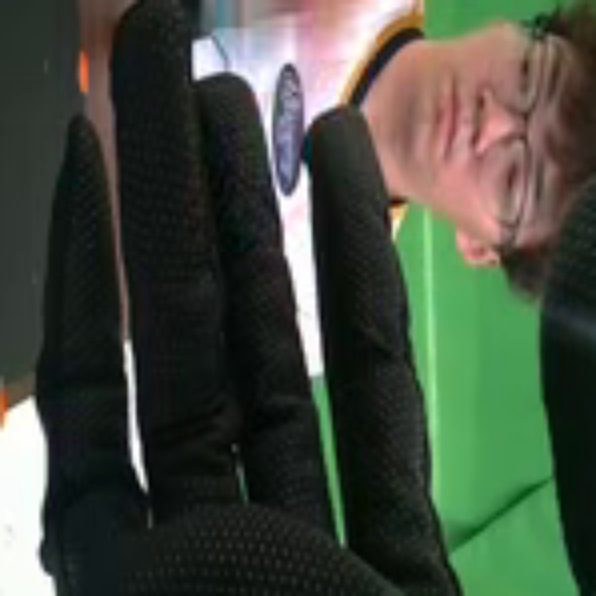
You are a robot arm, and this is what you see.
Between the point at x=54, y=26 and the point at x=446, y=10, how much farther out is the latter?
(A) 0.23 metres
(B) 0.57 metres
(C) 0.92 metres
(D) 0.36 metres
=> (C)
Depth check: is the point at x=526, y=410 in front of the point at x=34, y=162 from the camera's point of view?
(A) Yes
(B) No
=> (B)
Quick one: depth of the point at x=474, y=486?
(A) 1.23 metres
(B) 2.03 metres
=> (A)
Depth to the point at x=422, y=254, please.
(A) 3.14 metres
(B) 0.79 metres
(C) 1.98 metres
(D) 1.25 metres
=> (D)
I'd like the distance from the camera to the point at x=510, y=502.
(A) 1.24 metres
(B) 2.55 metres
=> (A)
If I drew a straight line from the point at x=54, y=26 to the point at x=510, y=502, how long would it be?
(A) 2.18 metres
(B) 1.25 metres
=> (B)
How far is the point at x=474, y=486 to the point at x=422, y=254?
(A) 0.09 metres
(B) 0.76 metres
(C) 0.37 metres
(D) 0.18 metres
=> (C)
